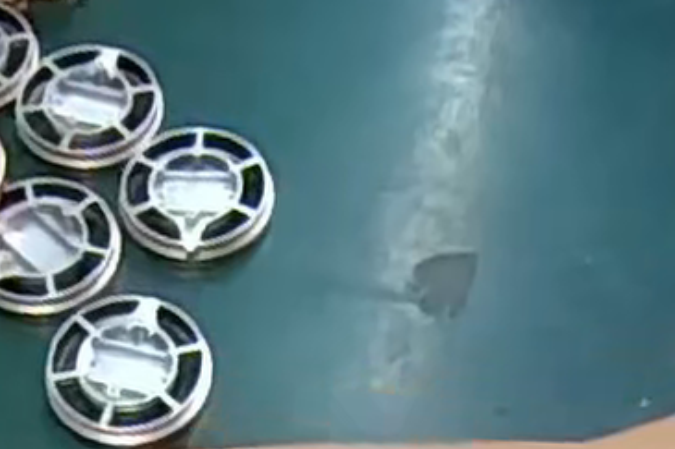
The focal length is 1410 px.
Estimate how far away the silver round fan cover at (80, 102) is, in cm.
38.1
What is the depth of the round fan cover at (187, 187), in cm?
36.8
